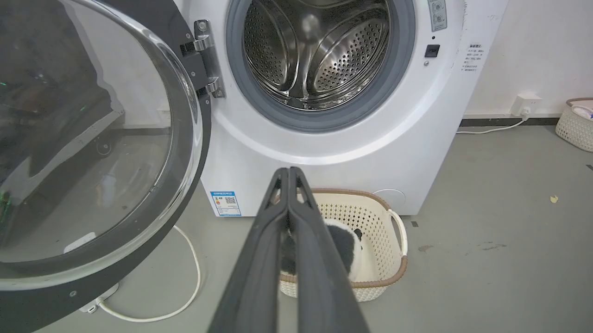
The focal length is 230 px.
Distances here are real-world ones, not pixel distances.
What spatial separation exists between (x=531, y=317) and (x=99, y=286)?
2.760ft

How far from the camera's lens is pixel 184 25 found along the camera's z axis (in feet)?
1.115

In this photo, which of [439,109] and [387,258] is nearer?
[439,109]

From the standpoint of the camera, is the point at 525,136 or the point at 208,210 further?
the point at 525,136

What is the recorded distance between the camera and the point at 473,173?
827 millimetres

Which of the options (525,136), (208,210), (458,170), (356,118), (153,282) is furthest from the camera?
(525,136)

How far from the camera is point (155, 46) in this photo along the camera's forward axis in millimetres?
236

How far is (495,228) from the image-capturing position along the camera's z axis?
641mm

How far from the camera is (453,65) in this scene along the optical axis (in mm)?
394

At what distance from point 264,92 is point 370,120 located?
0.236 m

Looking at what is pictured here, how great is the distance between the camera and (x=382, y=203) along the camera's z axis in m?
0.546

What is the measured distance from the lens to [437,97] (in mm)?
431

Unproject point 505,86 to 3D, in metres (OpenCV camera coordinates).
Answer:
(0.914, -0.324, 0.934)

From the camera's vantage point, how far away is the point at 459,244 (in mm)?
612

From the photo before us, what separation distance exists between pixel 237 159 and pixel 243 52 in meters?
0.240

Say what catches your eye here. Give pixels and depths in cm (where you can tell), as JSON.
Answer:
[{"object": "cream perforated basket", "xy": [389, 222], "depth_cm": 52.0}, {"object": "washing machine door", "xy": [92, 138]}]

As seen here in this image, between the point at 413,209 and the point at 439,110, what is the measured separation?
0.316 meters

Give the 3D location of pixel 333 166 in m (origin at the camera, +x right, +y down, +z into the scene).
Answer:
(0.095, 0.014, 0.549)
